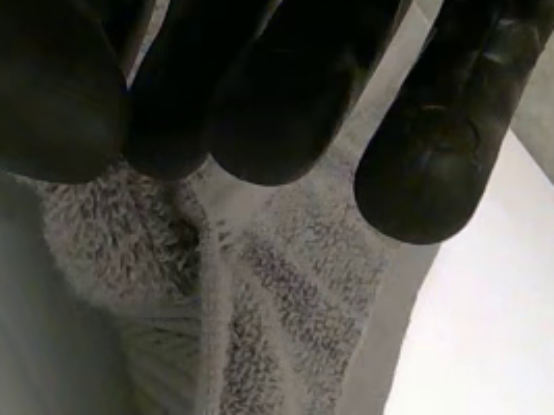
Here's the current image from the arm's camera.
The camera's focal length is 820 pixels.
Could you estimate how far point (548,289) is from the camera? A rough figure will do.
Around 47 centimeters.

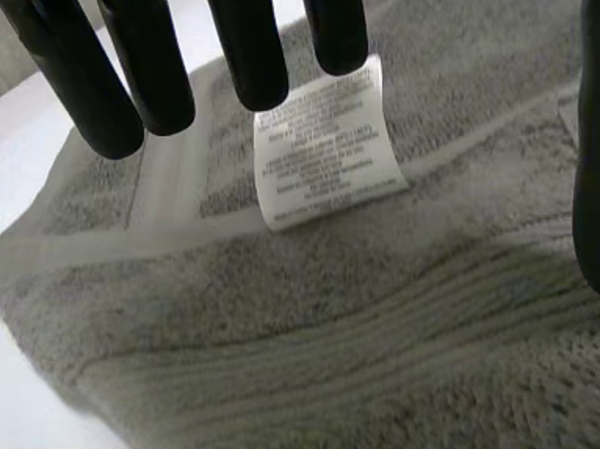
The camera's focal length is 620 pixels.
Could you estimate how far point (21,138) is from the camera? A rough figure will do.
Around 46 centimeters.

